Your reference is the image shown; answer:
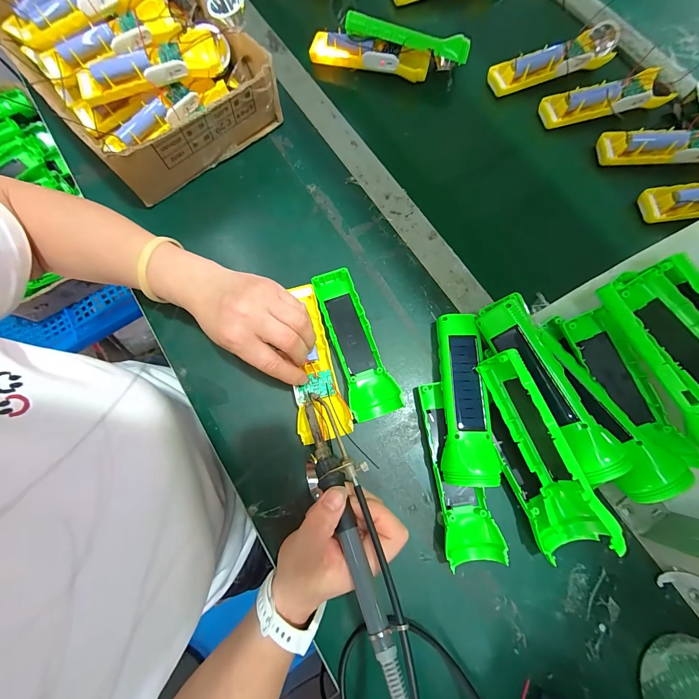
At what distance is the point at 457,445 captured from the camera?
281mm

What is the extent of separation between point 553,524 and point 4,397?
400 mm

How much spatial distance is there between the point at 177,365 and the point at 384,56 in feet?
1.54

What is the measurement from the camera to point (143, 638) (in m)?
0.18

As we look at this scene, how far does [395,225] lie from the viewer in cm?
37.2

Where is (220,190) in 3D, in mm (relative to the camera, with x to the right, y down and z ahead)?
(-167, -206, 399)

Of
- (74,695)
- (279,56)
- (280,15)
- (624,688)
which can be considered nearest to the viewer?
(74,695)

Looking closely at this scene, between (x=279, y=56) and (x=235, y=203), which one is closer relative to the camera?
(x=235, y=203)

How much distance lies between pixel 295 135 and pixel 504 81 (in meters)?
0.29

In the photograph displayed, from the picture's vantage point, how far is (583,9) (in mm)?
483

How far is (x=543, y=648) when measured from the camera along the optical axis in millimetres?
273

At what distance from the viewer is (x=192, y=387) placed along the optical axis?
13.06 inches

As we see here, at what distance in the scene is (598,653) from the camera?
0.27 m

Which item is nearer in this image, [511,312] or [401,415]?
[511,312]

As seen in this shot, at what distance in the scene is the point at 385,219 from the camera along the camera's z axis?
0.37 meters

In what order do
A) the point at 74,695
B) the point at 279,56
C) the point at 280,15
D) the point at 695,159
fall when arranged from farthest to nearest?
the point at 280,15 → the point at 279,56 → the point at 695,159 → the point at 74,695

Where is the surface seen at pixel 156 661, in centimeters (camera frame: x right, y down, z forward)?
(-11.8, 19.0, 18.8)

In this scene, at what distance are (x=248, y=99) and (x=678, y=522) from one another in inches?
23.67

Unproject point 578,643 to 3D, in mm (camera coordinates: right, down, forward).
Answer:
(203, 261, 274)

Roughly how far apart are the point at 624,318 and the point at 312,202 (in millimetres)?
343

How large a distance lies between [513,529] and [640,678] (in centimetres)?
14.9

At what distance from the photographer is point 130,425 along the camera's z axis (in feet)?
0.71

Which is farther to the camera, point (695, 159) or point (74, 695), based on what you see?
point (695, 159)
